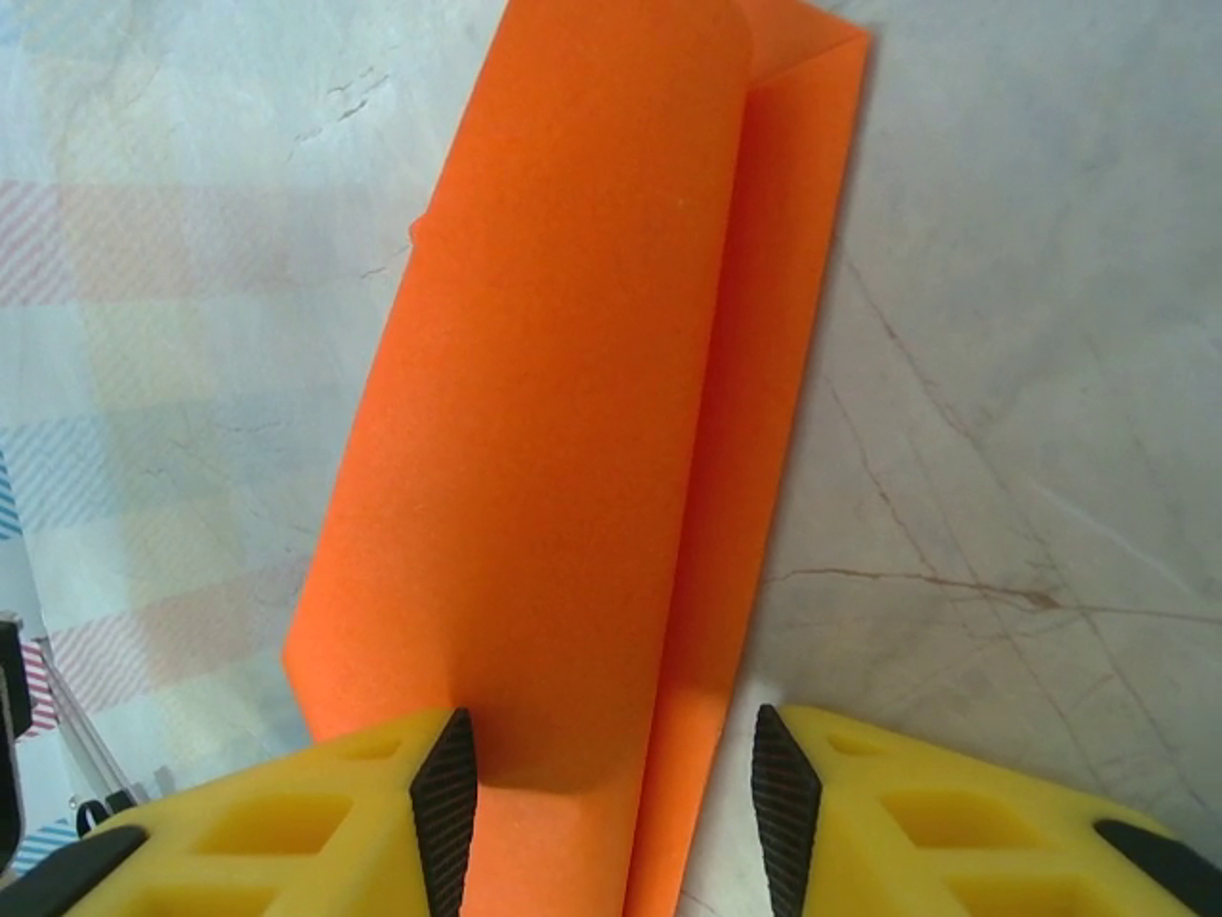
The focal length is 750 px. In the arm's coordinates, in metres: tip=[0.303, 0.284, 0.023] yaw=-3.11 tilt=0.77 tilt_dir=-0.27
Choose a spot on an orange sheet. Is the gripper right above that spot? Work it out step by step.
Orange sheet: pixel (506, 535)
Going straight down, the gripper lands at: (614, 744)
Gap right in the picture ≈ -0.009 m
Gap up in the picture ≈ 0.027 m
Picture right, in the arm's axes = (cos(yaw), sin(yaw)) = (cos(-3.11), sin(-3.11)) = (-1.000, -0.032)
Picture up, in the arm's axes = (-sin(yaw), cos(yaw)) = (0.032, -1.000)
Move = gap right × picture right + gap up × picture up = -0.009 × (-1.000, -0.032) + 0.027 × (0.032, -1.000) = (0.010, -0.027) m
Target = tip + move = (0.303, 0.284) + (0.010, -0.027) = (0.313, 0.257) m
Length of the move = √(0.010² + (-0.027)²) = 0.029 m
Lined up (within 0.02 m)? 0.029 ≥ 0.02, so no
